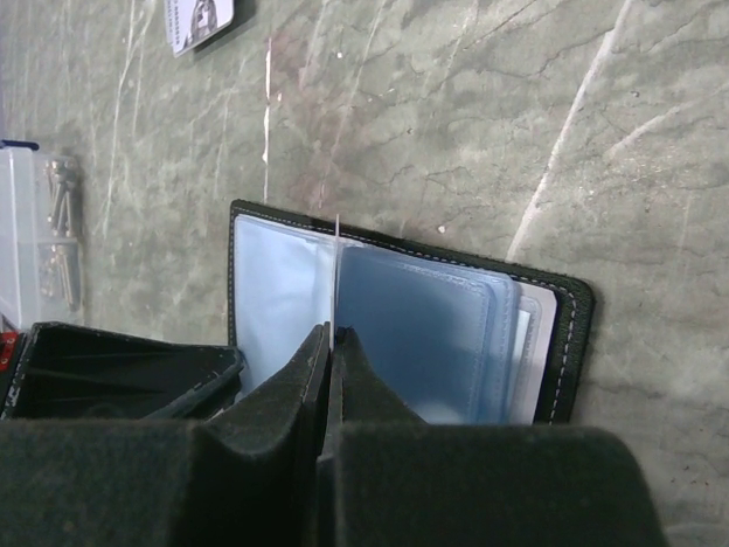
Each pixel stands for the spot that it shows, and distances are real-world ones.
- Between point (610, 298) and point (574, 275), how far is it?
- That's roughly 10 millimetres.
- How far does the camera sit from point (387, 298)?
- It's roughly 164 millimetres from the lens.
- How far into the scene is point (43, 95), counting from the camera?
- That's 437 millimetres.
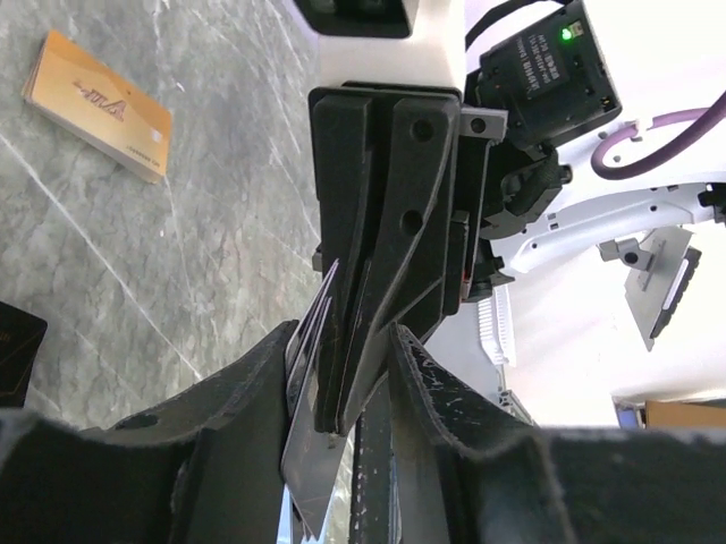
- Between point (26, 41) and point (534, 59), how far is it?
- That's roughly 278 millimetres.
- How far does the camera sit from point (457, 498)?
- It's roughly 53 millimetres from the lens.
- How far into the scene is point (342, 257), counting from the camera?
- That's 187 millimetres.
